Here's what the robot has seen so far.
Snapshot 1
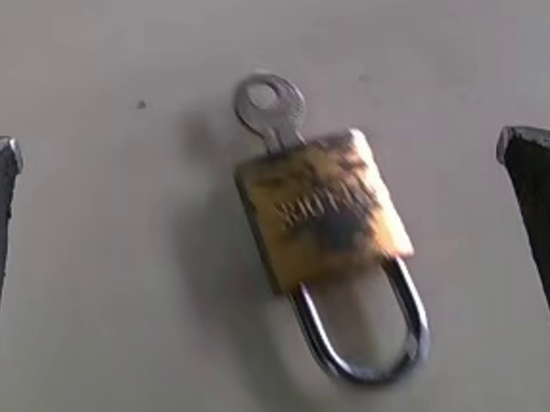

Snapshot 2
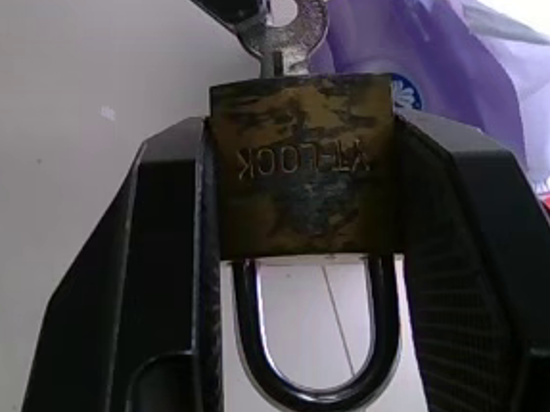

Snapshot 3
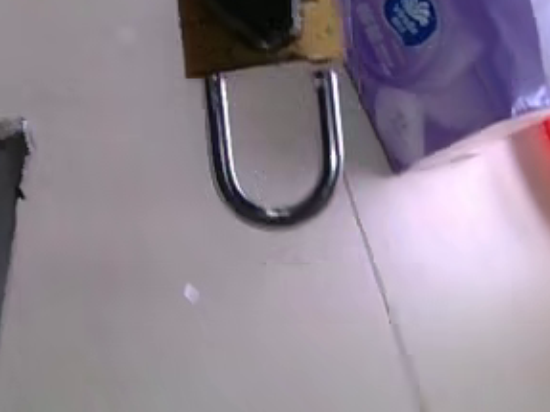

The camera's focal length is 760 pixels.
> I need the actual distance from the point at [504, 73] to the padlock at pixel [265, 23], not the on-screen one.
about 7.7 inches
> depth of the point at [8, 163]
about 3.6 inches
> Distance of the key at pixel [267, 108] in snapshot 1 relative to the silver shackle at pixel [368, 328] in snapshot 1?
about 1.7 inches
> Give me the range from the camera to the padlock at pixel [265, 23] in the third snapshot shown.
about 4.3 inches
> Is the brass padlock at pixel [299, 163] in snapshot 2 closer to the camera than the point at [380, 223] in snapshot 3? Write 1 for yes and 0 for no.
1
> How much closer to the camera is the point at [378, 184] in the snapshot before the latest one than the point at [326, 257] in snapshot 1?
1.2 inches
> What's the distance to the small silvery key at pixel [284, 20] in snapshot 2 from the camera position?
about 4.4 inches
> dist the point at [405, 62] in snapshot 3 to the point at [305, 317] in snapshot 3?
about 4.2 inches
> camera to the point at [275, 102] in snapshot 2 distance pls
about 3.8 inches
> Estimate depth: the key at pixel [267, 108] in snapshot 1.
about 5.5 inches
